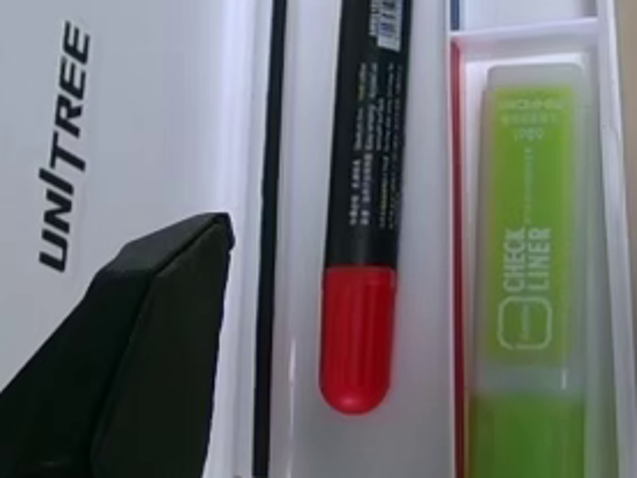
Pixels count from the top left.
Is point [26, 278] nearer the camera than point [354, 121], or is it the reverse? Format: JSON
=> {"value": "point [26, 278]"}
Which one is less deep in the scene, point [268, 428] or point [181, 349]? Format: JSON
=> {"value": "point [181, 349]"}
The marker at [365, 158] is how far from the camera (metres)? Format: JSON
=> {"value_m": 0.217}
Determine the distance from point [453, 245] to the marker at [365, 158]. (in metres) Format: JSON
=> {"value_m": 0.030}
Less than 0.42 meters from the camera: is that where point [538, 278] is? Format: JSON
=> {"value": true}
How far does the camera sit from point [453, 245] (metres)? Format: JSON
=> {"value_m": 0.213}
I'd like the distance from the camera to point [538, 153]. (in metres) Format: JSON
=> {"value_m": 0.207}
